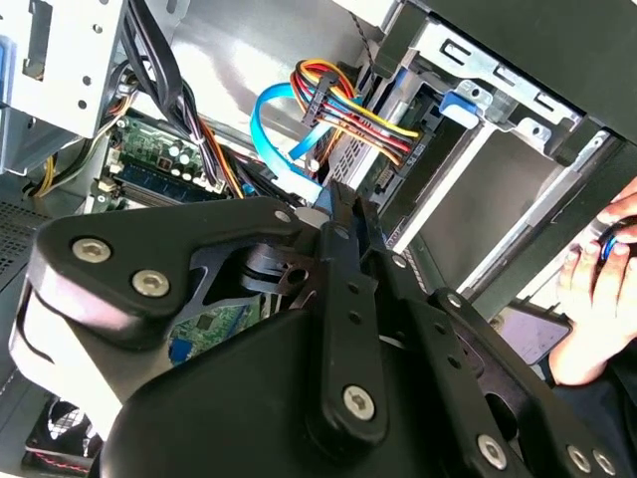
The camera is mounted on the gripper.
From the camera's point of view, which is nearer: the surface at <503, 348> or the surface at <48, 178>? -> The surface at <503, 348>.
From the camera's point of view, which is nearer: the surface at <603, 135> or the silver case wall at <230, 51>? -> The surface at <603, 135>.
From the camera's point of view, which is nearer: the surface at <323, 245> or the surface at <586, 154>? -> The surface at <323, 245>.
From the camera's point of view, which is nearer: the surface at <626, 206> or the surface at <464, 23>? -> The surface at <464, 23>.
